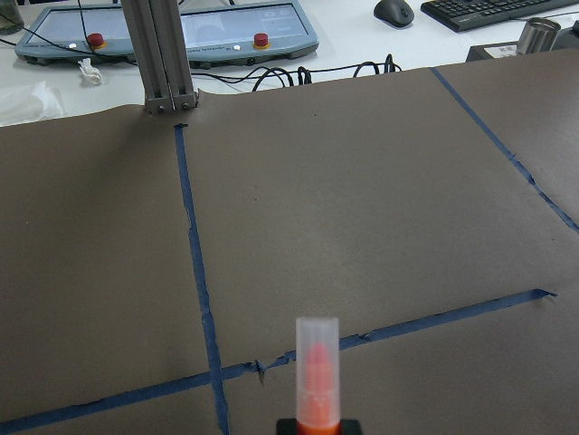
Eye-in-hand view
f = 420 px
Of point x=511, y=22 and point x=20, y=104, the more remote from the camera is point x=511, y=22.
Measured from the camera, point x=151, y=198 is 47.4 centimeters away.
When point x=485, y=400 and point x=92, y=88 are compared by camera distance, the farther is point x=92, y=88.
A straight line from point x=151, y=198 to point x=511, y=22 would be 97.6 centimeters long.
